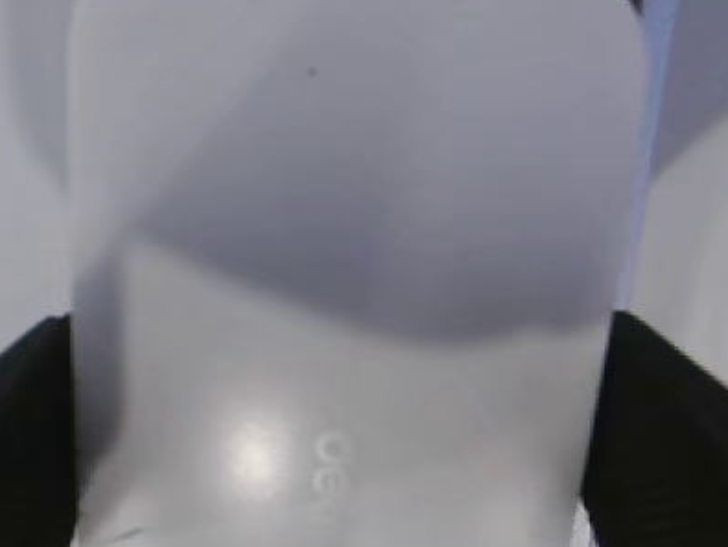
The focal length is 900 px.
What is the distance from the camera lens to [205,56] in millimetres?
93

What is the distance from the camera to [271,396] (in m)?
0.106

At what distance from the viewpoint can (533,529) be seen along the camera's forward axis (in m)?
0.115

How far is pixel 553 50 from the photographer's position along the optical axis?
0.095m

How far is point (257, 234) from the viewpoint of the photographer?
10.0 centimetres

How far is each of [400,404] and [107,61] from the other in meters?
0.051

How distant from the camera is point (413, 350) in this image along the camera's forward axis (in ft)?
0.345

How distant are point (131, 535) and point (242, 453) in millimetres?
18

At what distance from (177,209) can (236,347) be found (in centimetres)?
1.7

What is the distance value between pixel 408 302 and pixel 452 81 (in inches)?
1.00

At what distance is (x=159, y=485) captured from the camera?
0.111 m

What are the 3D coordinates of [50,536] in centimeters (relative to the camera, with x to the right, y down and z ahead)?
(-3.6, 3.0, 10.7)

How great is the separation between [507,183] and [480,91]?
0.011 meters

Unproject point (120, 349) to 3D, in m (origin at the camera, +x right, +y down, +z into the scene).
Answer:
(-0.028, 0.009, 0.104)

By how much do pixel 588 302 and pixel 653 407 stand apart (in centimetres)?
1.3

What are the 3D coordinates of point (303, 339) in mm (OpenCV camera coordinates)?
(-7, 7, 104)

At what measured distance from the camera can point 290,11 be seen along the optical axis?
0.092 m

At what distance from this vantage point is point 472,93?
9.6 cm
